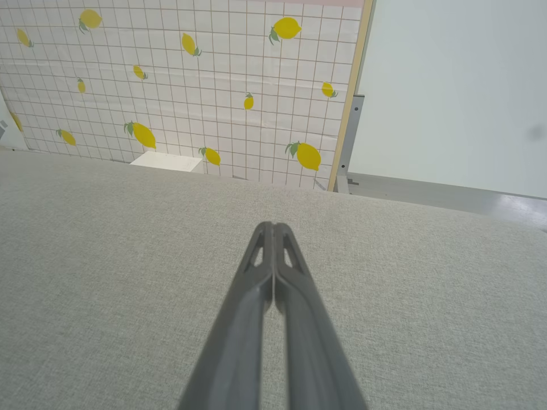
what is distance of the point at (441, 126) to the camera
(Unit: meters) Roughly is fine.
0.99 meters, roughly.
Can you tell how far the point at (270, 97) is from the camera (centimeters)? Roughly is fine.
About 84 centimeters.
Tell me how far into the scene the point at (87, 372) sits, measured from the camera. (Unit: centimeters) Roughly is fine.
It's about 20 centimeters away.
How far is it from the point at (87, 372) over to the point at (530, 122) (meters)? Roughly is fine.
About 1.30 meters.
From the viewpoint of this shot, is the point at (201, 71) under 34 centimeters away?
nope
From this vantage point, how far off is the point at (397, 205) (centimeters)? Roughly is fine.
It's 43 centimeters away.
